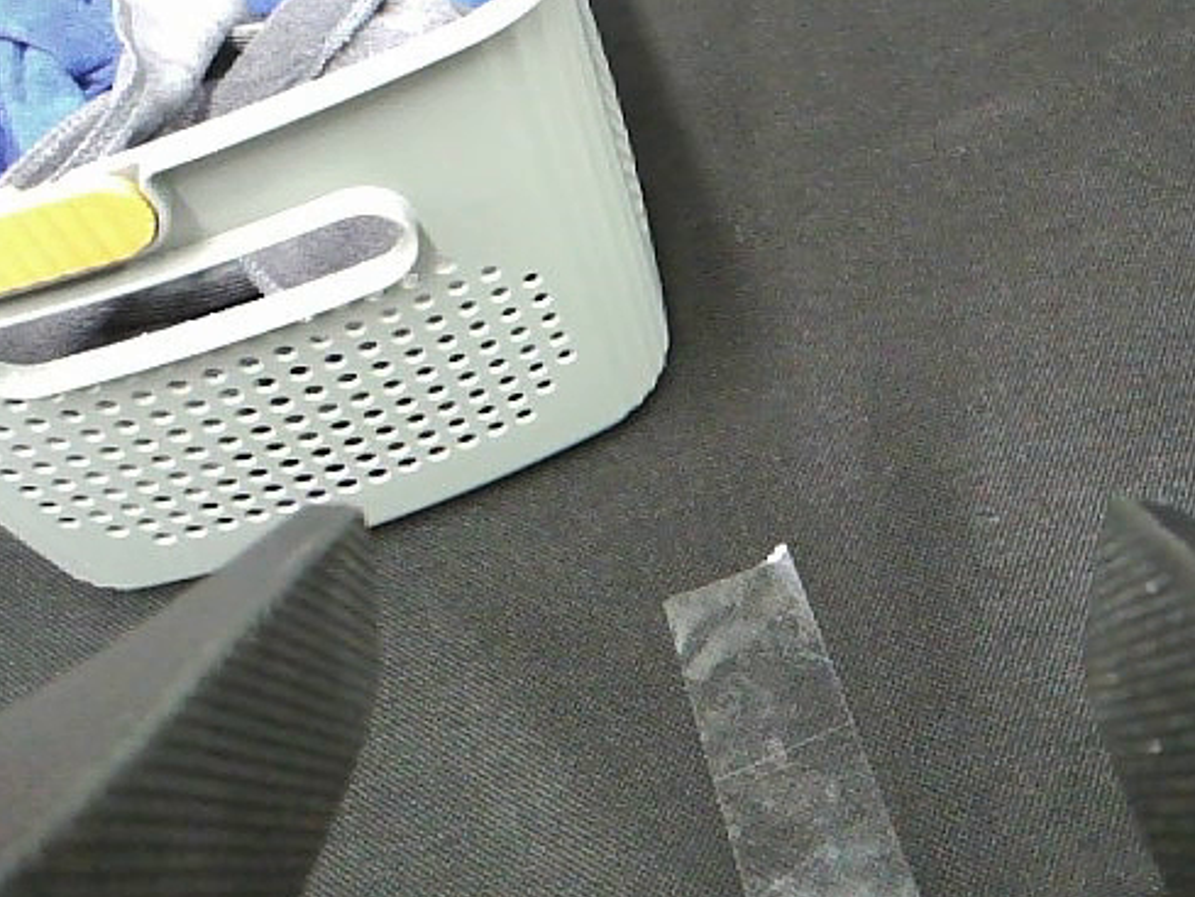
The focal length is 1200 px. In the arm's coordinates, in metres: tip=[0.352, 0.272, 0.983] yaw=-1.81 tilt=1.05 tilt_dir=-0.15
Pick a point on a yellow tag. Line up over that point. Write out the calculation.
Yellow tag: pixel (54, 240)
Where the gripper would land: below the picture
Offset right in the picture: about -0.167 m
Offset up in the picture: about 0.131 m
Picture right, in the arm's axes = (cos(yaw), sin(yaw)) = (cos(-1.81), sin(-1.81)) = (-0.237, -0.972)
Picture up, in the arm's axes = (-sin(yaw), cos(yaw)) = (0.972, -0.237)
Move = offset right * picture right + offset up * picture up = -0.167 * (-0.237, -0.972) + 0.131 * (0.972, -0.237) = (0.167, 0.131) m
New position = tip + move = (0.352, 0.272) + (0.167, 0.131) = (0.519, 0.403) m
Distance to move = sqrt(0.167^2 + 0.131^2) = 0.212 m
Already lined up (within 0.02 m)? 0.212 >= 0.02, so no
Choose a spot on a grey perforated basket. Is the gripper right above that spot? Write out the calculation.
Grey perforated basket: pixel (480, 226)
Where the gripper would land: below the picture
Offset right in the picture: about -0.086 m
Offset up in the picture: about 0.167 m
Picture right, in the arm's axes = (cos(yaw), sin(yaw)) = (cos(-1.81), sin(-1.81)) = (-0.237, -0.972)
Picture up, in the arm's axes = (-sin(yaw), cos(yaw)) = (0.972, -0.237)
Move = offset right * picture right + offset up * picture up = -0.086 * (-0.237, -0.972) + 0.167 * (0.972, -0.237) = (0.183, 0.044) m
New position = tip + move = (0.352, 0.272) + (0.183, 0.044) = (0.535, 0.316) m
Distance to move = sqrt(0.183^2 + 0.044^2) = 0.188 m
Lined up (within 0.02 m)? 0.188 >= 0.02, so no
